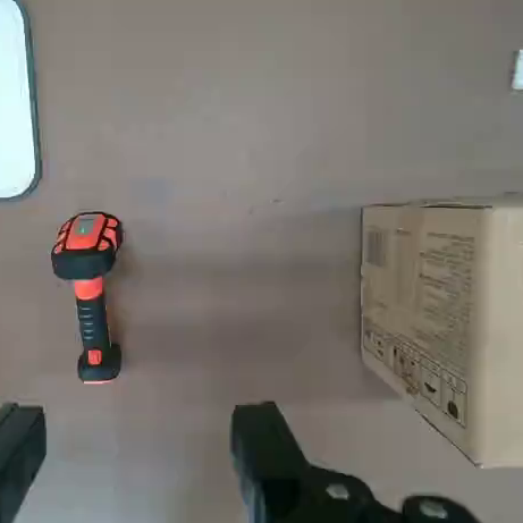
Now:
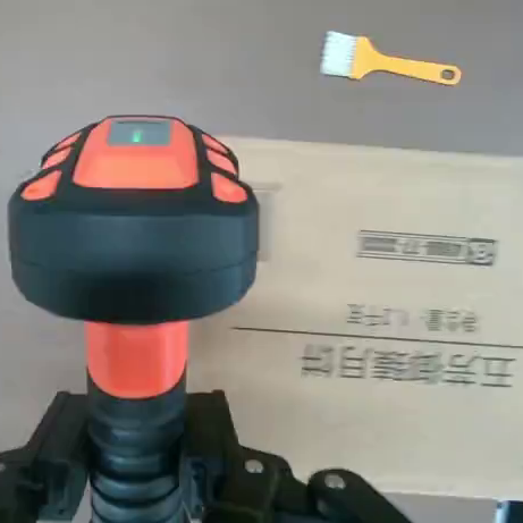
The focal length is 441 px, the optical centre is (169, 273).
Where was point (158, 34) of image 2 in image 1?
[360, 76]
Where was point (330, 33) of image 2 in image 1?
[520, 51]
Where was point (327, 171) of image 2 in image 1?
out of view
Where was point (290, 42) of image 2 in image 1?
[482, 66]
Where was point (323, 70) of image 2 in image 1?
[514, 87]
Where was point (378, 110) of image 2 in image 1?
out of view
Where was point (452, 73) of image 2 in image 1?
out of view
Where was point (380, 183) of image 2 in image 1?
out of view
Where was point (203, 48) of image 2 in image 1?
[401, 82]
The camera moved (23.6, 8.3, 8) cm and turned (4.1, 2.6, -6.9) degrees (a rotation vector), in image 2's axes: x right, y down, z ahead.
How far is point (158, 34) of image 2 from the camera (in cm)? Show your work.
In image 1: (360, 76)
Lens distortion: small
With the camera's turn undone = (360, 76) rotated by (-4.1, -2.6, 6.9) degrees = (351, 138)
Parallax in x = 351 - 158 = 193 px
Pixels from centre = 351 - 169 = 182 px
Depth = (focal length · move right - pixels from centre · move ahead) / parallax = (441 · 23.6 - 182 · 8) / 193 = (10407.6 - 1456) / 193 = 8951.6 / 193 = 46.4 cm
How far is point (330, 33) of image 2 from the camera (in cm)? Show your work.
In image 1: (520, 51)
Lens distortion: small
With the camera's turn undone = (520, 51) rotated by (-4.1, -2.6, 6.9) degrees = (500, 135)
Parallax in x = 500 - 330 = 170 px
Pixels from centre = 500 - 169 = 331 px
Depth = (focal length · move right - pixels from centre · move ahead) / parallax = (441 · 23.6 - 331 · 8) / 170 = (10407.6 - 2648) / 170 = 7759.6 / 170 = 45.6 cm
